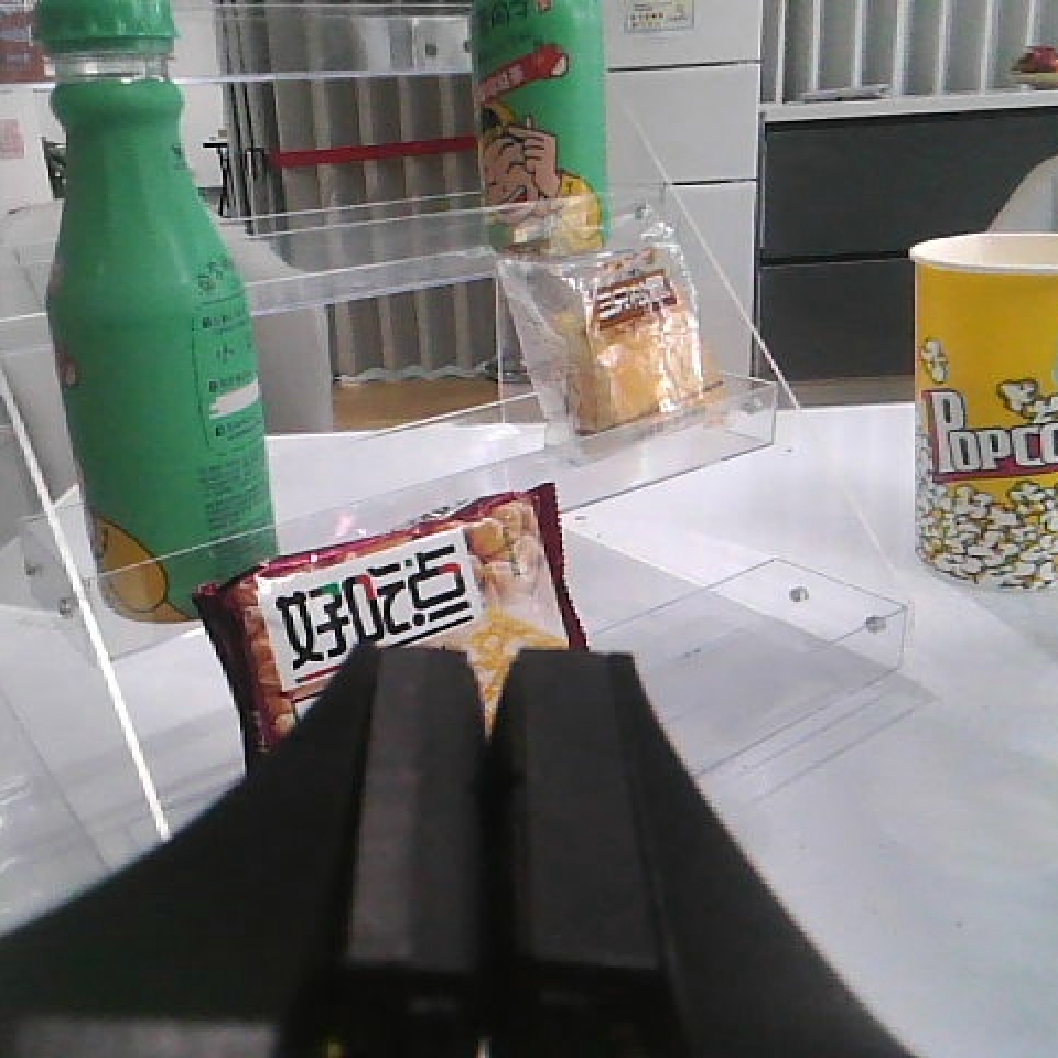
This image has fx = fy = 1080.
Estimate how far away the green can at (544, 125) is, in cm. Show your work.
Actual span ≈ 6.0 cm
Edges: (481, 127), (604, 125)
Span in pixels = sqrt((604 - 481)^2 + (127 - 125)^2) = 123 px
Distance = focal length * actual span / span in pixels = 1080 * 6.0 / 123 = 52.7 cm
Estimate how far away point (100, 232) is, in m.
0.35
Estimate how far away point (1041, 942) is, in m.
0.35
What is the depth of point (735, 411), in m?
0.53
